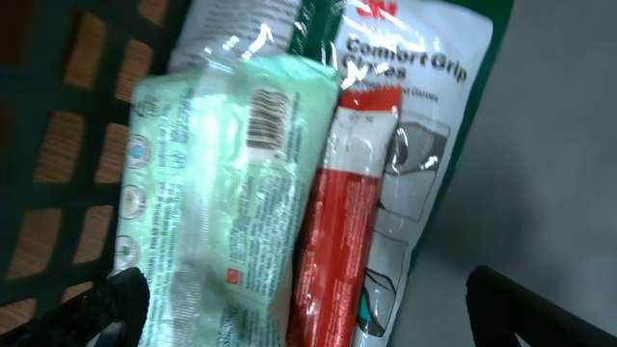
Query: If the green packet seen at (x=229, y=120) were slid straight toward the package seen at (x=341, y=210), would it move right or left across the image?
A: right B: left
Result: A
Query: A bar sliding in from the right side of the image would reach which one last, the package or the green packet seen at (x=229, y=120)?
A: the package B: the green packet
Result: B
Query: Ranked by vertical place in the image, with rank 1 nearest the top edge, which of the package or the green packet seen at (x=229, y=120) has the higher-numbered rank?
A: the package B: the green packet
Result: A
